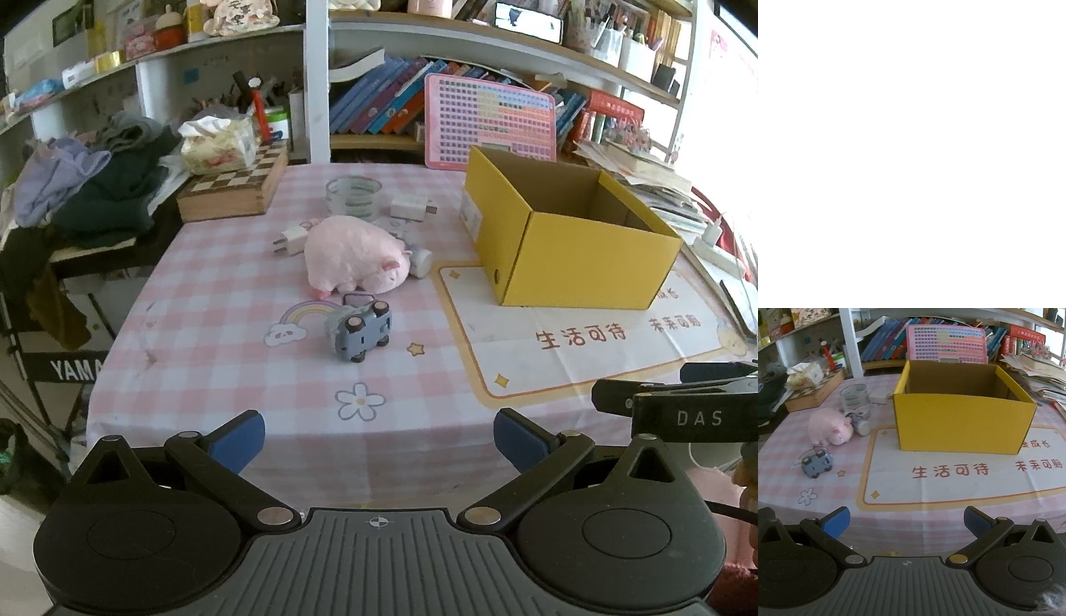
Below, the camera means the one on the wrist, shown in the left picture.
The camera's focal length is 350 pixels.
### What distance separates the pink plush pig located at <355, 260> from the camera? Roughly is fine.
0.34 m

### Which is nearest the camera out of the surface at <336, 402> and the surface at <262, 277>?
the surface at <336, 402>

### Could you work out the distance between the white plug adapter located at <291, 237> and the pink plush pig located at <355, 260>? Roughly is fine.
0.12 m

